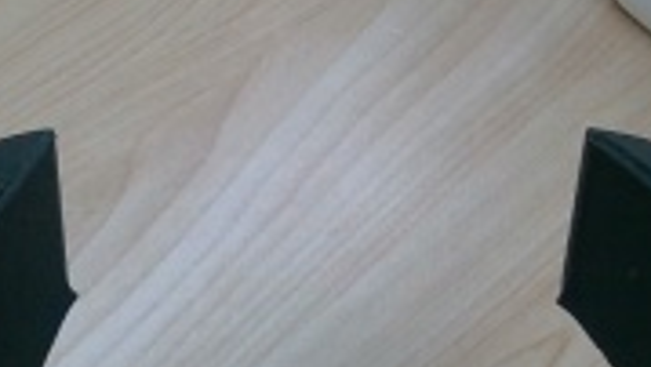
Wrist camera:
distance camera to the point at (510, 361) = 209 mm
which farther the point at (558, 190) or the point at (638, 248) = the point at (558, 190)
the point at (289, 201) vs the point at (489, 49) farther = the point at (489, 49)
